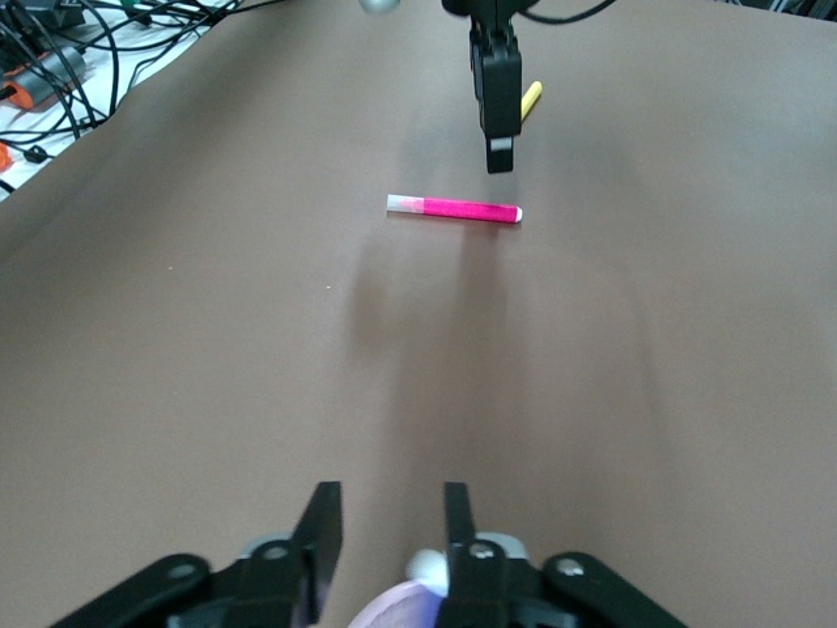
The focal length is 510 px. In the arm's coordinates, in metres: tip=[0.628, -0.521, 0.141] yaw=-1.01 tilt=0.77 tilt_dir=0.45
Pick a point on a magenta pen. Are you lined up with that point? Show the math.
Magenta pen: at (446, 208)
Where the gripper would land, going straight down: (379, 595)
Gap right in the picture ≈ 0.050 m
Gap up in the picture ≈ 0.332 m
Picture right, in the arm's axes = (cos(yaw), sin(yaw)) = (cos(-1.01), sin(-1.01)) = (0.532, -0.847)
Picture up, in the arm's axes = (-sin(yaw), cos(yaw)) = (0.847, 0.532)
Move = gap right × picture right + gap up × picture up = 0.050 × (0.532, -0.847) + 0.332 × (0.847, 0.532) = (0.308, 0.134) m
Goal = tip + move = (0.628, -0.521) + (0.308, 0.134) = (0.936, -0.387) m
Length of the move = √(0.308² + 0.134²) = 0.336 m
Lined up (within 0.02 m)? 0.336 ≥ 0.02, so no
